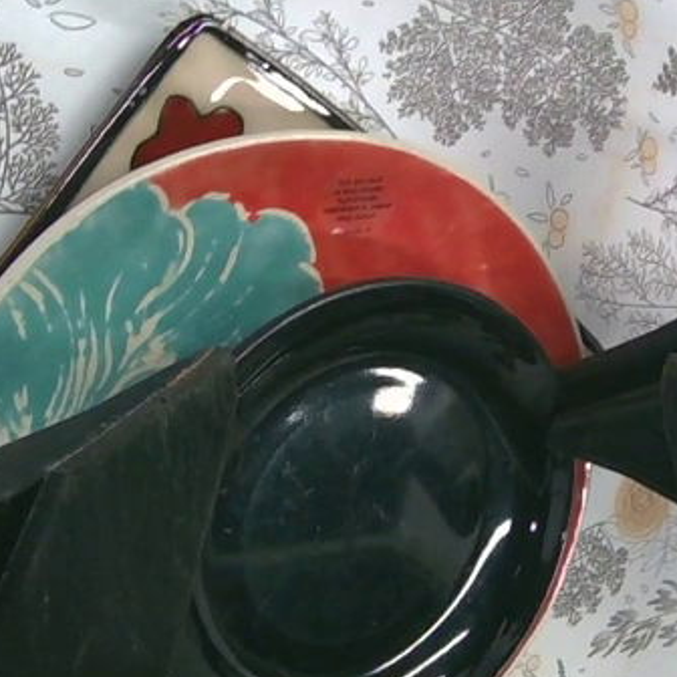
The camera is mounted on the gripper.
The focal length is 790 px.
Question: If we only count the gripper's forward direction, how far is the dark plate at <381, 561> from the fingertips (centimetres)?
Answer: roughly 0.7 centimetres

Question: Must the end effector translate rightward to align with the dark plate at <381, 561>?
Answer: no

